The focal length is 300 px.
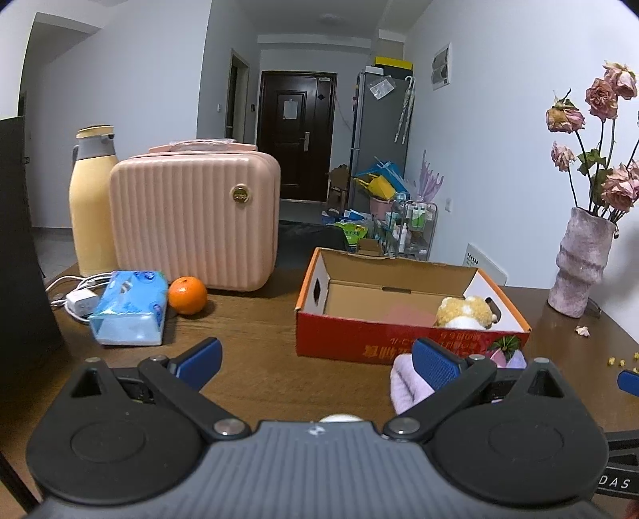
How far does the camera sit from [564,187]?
0.74 m

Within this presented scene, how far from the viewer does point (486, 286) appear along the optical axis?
484 millimetres

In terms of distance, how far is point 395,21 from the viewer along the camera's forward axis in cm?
240.8

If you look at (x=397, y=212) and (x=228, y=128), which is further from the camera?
(x=228, y=128)

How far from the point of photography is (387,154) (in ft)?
9.20

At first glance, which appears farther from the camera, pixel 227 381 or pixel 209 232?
pixel 209 232

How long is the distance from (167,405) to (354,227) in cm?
267.9

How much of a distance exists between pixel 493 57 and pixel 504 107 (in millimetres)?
331

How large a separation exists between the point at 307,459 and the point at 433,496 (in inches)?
1.00

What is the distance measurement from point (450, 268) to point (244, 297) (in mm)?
386

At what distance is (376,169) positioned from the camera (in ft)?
8.61

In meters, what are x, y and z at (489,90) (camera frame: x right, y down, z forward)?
(0.899, -0.921, 1.173)

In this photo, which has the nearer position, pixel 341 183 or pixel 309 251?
pixel 309 251

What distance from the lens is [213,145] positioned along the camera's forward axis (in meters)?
0.47

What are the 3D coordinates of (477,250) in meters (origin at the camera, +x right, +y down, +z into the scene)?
(0.810, -0.084, 1.369)

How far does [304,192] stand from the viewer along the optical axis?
4.72 meters

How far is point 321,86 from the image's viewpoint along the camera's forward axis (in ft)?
13.11

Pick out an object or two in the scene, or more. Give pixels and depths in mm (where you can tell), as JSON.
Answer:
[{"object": "tissue pack", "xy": [130, 308], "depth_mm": 336}, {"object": "yellow jug", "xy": [90, 200], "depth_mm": 435}, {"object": "pink ribbed case", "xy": [196, 220], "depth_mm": 441}, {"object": "orange", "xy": [187, 296], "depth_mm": 416}, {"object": "pink sponge", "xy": [407, 315]}]
